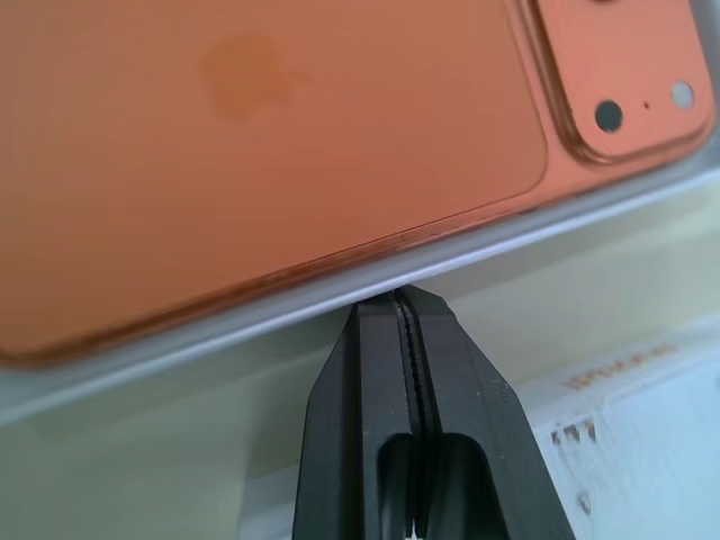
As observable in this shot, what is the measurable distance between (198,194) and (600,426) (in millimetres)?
96

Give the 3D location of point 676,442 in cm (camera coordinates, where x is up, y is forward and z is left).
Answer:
(-3.9, 9.8, -7.2)

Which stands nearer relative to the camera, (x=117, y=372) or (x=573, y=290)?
(x=117, y=372)

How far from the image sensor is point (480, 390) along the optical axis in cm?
6.4

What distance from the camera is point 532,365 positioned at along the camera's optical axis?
10.3 cm

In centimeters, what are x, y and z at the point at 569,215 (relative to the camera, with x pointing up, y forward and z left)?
(1.1, 9.1, -4.4)

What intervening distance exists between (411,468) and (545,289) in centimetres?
6.4

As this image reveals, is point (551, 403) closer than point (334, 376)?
No

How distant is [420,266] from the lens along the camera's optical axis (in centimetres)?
8.5

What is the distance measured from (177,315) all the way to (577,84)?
0.278 feet

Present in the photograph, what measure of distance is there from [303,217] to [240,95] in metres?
0.02

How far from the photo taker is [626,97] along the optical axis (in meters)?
0.08

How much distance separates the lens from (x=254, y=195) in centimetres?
7.9

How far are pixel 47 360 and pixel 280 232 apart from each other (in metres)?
0.04

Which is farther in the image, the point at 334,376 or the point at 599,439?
the point at 599,439

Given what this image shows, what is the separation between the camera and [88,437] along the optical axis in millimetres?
93

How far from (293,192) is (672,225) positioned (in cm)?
9.6

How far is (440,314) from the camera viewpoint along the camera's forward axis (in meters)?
0.08

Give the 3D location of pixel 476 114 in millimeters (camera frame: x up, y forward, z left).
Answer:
(30, 85, -23)

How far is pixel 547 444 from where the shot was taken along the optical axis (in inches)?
3.68

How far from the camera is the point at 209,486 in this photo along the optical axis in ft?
0.32
